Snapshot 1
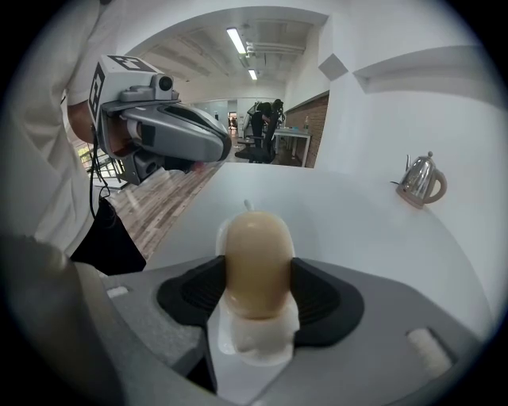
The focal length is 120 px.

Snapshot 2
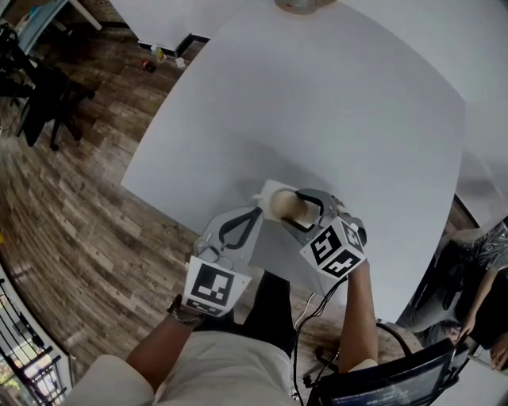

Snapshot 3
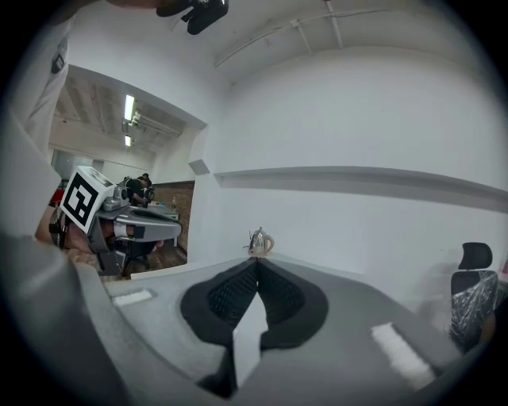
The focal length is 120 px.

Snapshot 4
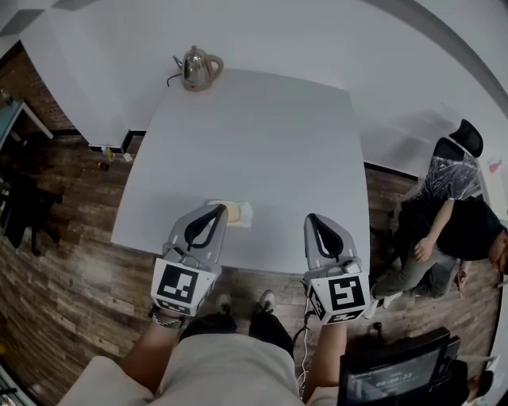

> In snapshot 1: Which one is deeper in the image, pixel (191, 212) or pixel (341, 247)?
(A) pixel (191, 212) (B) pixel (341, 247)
(A)
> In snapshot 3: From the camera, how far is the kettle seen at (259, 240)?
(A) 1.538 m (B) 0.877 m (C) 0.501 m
(B)
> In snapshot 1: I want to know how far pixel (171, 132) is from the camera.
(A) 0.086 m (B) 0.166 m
(A)
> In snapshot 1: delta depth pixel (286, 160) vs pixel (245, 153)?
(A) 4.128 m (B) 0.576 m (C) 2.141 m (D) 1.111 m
(D)
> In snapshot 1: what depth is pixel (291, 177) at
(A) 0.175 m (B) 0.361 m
(B)
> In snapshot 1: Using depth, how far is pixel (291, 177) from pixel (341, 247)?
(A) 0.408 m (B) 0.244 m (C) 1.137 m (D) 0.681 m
(B)
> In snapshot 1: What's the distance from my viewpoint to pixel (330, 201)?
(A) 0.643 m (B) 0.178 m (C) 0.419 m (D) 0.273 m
(D)
